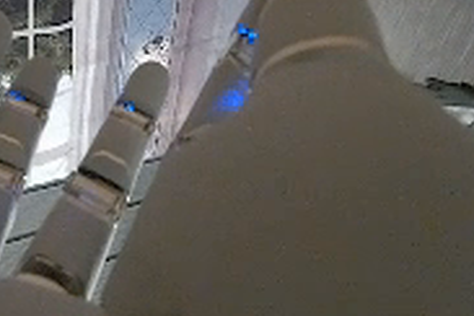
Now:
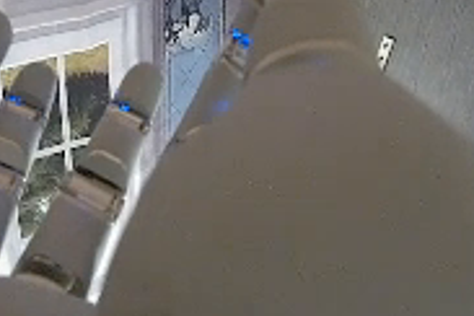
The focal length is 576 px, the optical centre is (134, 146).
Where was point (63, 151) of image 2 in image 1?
[28, 36]
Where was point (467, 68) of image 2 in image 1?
[420, 11]
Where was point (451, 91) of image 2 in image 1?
[403, 30]
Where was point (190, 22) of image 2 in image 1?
out of view
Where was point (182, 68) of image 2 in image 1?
out of view
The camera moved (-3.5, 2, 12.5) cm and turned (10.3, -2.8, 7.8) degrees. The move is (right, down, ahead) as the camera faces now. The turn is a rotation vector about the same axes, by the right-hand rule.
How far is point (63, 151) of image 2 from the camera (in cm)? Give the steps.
Same point in image 1: (28, 36)
Lens distortion: small, but non-square pixels can throw off triangulation
Depth by eye ~ 81.6 cm
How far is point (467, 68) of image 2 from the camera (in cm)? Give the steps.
Same point in image 1: (420, 11)
Lens distortion: small, but non-square pixels can throw off triangulation
Depth by eye ~ 178.3 cm
